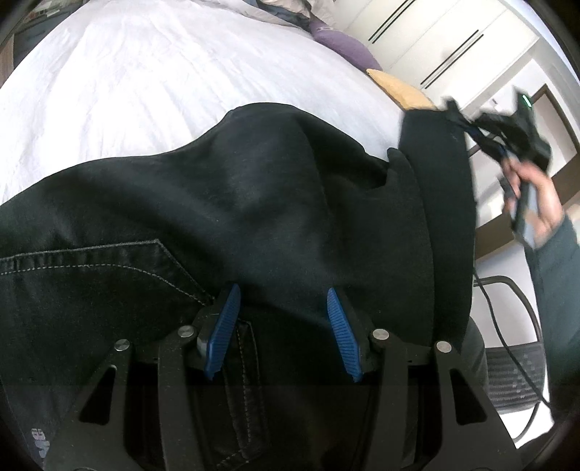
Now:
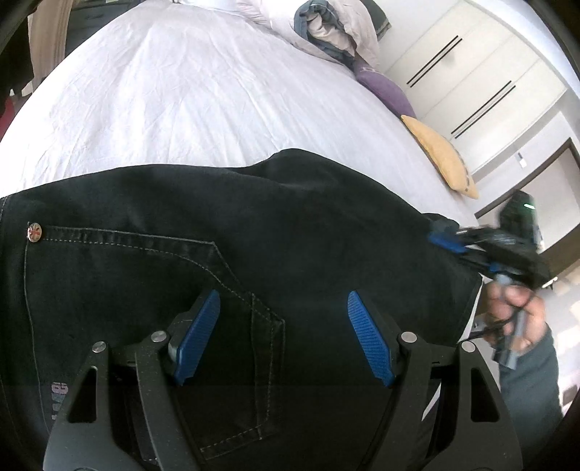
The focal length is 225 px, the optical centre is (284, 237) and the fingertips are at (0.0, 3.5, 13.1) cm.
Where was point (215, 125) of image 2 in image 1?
[155, 101]
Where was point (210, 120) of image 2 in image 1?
[149, 97]
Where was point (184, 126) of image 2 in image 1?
[120, 111]
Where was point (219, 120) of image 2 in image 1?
[158, 95]
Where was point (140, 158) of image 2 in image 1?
[74, 157]
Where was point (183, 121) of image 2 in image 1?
[118, 105]
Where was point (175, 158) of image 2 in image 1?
[110, 148]
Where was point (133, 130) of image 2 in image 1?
[66, 129]
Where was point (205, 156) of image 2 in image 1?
[143, 137]
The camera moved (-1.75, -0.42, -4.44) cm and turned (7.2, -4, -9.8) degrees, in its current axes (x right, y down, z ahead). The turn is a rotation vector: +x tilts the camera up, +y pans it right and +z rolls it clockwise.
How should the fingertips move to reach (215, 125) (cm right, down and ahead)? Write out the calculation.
Match in image 1: (155, 101)
Lens distortion: too large to triangulate
Estimated depth ≈ 27.1 cm
Right of the camera ≈ -9.5 cm
Down from the camera ≈ -15.4 cm
From the fingertips = (right, down, depth) − fingertips = (-9.5, -15.4, 27.1) − (0.0, 3.5, 13.1) = (-9.5, -18.9, 14.0) cm
Would the fingertips close on that exact spot? no
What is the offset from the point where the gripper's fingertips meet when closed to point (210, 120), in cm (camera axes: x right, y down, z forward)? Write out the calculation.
Match in image 1: (149, 97)
Lens distortion: too large to triangulate
Estimated depth ≈ 27.2 cm
Right of the camera ≈ -10.4 cm
Down from the camera ≈ -16.5 cm
From the fingertips = (right, down, depth) − fingertips = (-10.4, -16.5, 27.2) − (0.0, 3.5, 13.1) = (-10.4, -20.0, 14.1) cm
Would the fingertips close on that exact spot? no
